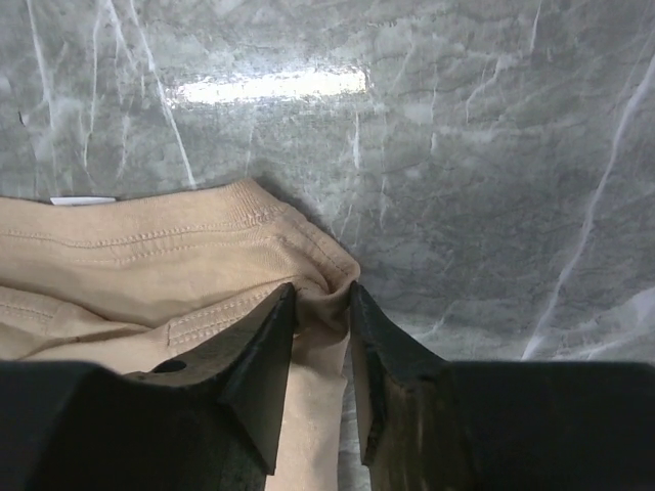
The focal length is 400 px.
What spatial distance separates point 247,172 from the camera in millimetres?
145

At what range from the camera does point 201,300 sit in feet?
0.548

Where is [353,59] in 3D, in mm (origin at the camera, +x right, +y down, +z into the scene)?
(5, -56, 122)

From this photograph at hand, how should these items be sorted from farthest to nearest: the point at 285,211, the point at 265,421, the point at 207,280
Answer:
1. the point at 207,280
2. the point at 285,211
3. the point at 265,421

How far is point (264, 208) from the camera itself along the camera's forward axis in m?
0.142

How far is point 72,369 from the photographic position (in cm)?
3.3

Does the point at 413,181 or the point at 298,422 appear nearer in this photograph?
the point at 413,181

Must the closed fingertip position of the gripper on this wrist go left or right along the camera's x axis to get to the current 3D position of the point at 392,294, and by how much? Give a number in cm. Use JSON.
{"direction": "right", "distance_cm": 2.6}

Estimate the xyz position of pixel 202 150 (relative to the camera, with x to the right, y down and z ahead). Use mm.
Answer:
(-49, -34, 146)

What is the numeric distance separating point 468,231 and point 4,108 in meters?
0.185

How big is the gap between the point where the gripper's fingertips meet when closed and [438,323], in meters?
0.045

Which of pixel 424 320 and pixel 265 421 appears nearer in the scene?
pixel 265 421

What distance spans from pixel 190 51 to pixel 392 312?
0.380ft

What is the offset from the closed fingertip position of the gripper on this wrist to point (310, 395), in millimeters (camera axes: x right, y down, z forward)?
(-4, 38, 1)

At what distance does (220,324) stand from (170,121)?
0.266 feet

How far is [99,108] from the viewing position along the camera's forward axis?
14.9cm

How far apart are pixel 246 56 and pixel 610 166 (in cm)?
11.6

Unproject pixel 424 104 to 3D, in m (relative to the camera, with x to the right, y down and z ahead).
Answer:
(0.027, -0.042, 0.122)

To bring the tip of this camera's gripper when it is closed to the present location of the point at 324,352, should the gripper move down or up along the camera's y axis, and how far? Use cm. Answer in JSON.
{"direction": "down", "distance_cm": 2.2}

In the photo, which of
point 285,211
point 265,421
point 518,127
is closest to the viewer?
point 265,421

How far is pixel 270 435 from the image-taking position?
0.325 feet

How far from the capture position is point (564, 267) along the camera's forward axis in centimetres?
13.1

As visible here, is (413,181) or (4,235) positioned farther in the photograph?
(4,235)

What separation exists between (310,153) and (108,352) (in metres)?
0.131

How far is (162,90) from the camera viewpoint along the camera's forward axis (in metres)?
0.140

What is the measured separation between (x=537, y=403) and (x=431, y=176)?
0.346 feet

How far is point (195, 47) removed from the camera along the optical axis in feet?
0.433
